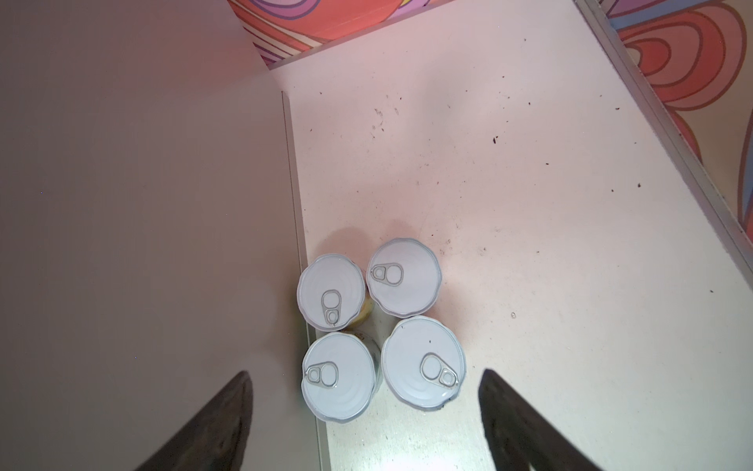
1. How far should the jaws open to grab the pull-tab can at pixel 341,380? Give it in meters.
approximately 0.077 metres
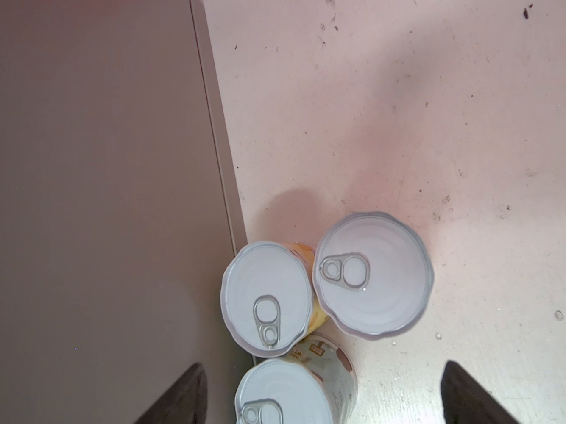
2. How far should the jaws open to grab the white-lidded can at pixel 374,274? Give it in meters.
approximately 0.073 metres
